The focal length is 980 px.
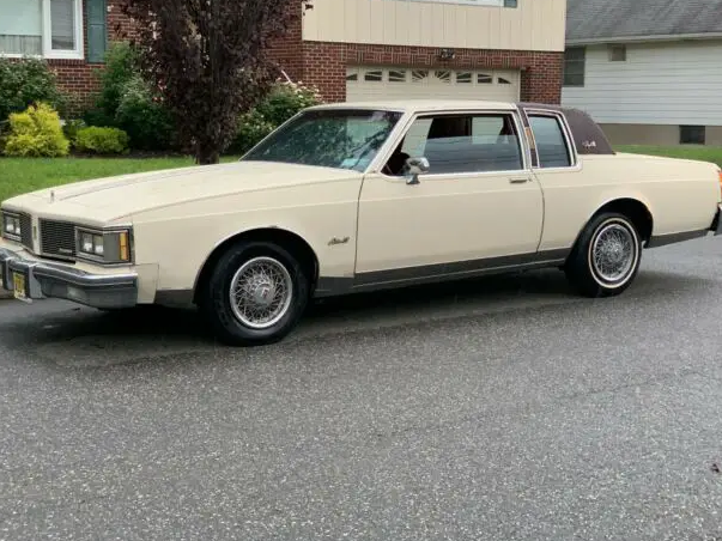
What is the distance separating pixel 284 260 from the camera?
21.2ft

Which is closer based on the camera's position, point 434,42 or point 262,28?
point 262,28

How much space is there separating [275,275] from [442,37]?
14634 millimetres

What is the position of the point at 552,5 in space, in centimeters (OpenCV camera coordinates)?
(413, -572, 2124)

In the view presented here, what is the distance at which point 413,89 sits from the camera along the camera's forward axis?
67.2 ft

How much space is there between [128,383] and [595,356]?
9.53 feet

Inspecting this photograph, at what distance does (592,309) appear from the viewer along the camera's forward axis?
25.4ft

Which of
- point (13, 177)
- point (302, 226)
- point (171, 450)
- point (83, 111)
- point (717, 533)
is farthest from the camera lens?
point (83, 111)

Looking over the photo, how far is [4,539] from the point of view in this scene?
3.60m

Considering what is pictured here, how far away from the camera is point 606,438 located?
4.72 meters

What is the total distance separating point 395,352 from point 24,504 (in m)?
2.94

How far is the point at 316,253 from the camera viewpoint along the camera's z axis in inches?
258

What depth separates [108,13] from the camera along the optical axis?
18.3 metres

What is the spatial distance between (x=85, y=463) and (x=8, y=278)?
8.26 feet

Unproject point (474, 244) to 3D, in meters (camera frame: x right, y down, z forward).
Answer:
(0.84, -0.19, 7.30)

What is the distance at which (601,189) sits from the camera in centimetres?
797

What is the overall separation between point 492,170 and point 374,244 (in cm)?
126

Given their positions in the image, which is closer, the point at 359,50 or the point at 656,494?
the point at 656,494

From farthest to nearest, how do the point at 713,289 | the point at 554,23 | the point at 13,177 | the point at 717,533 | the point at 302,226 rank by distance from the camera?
the point at 554,23 > the point at 13,177 > the point at 713,289 > the point at 302,226 > the point at 717,533

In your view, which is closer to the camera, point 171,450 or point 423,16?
point 171,450

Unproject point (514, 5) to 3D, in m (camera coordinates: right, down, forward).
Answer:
(3.23, -5.60, 20.77)

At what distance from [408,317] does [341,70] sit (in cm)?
1248

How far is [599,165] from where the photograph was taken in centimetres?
808
